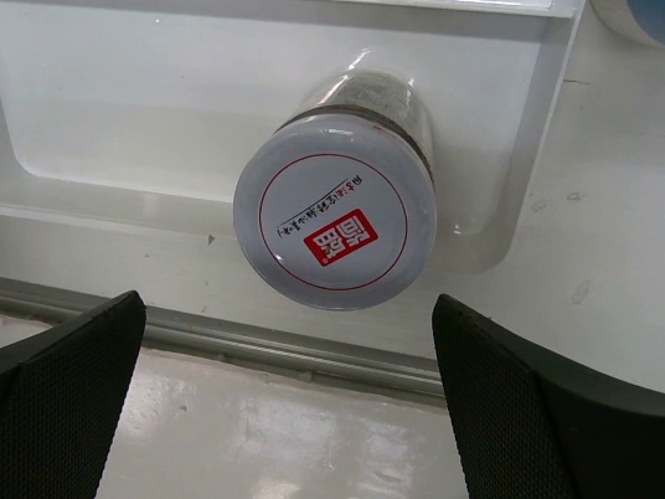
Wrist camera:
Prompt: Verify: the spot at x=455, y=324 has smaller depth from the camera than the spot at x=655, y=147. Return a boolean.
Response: True

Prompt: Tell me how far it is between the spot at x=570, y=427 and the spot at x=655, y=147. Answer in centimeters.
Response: 18.5

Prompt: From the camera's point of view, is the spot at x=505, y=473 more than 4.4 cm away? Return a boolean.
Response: True

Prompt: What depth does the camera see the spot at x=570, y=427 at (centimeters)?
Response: 7.3

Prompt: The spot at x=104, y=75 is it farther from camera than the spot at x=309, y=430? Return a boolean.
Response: False

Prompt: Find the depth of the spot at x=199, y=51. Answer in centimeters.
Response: 22.0

